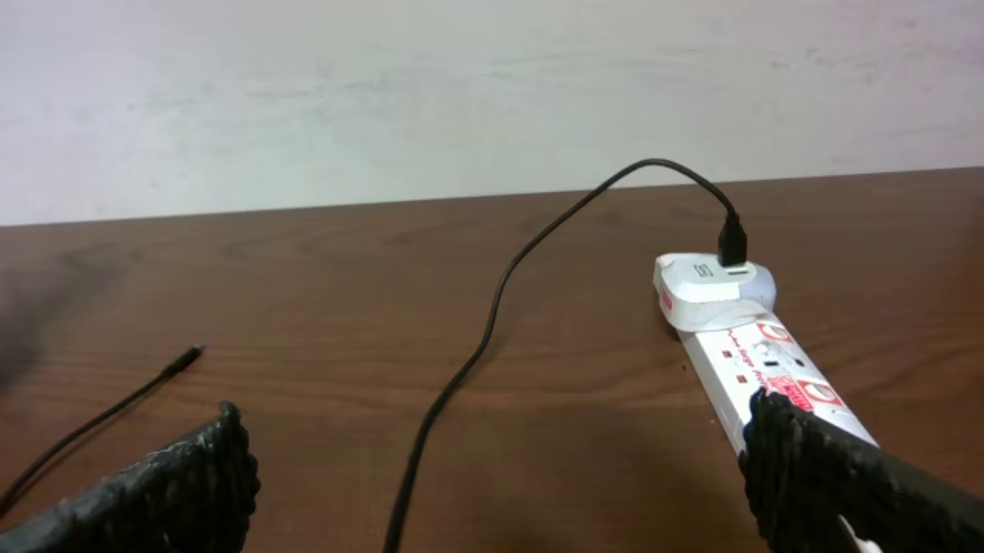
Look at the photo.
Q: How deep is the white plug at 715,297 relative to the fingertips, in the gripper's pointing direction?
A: 21.1 centimeters
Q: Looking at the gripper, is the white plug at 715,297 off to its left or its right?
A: Right
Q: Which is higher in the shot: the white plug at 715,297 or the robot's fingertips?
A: The white plug at 715,297
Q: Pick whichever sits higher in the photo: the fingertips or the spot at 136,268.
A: The spot at 136,268
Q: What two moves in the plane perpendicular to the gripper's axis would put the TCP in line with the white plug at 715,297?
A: Right: 14.4 centimeters, down: 7.4 centimeters
